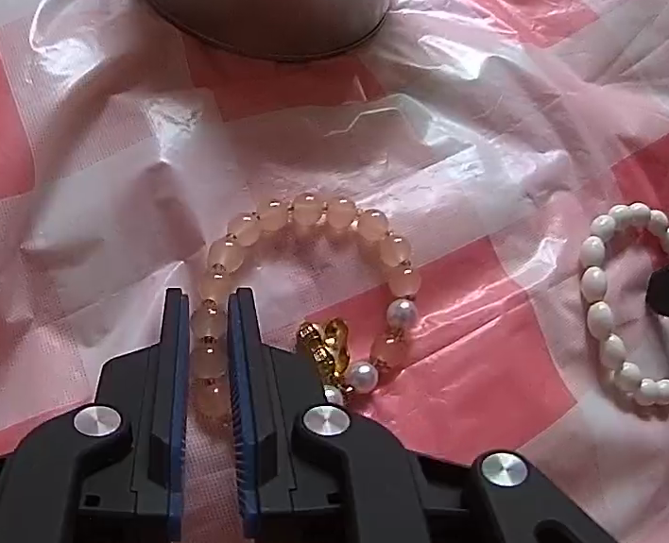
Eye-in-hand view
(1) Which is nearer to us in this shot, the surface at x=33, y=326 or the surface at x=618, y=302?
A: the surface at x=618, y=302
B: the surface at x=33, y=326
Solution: B
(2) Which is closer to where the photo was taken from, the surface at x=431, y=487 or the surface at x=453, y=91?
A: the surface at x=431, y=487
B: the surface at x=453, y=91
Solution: A
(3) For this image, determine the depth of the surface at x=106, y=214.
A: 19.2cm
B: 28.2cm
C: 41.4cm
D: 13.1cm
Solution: D
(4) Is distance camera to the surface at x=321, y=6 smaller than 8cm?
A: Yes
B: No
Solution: B
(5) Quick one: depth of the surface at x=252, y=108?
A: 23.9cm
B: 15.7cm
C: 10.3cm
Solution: B
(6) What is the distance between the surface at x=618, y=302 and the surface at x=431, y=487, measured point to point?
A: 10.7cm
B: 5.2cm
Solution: A
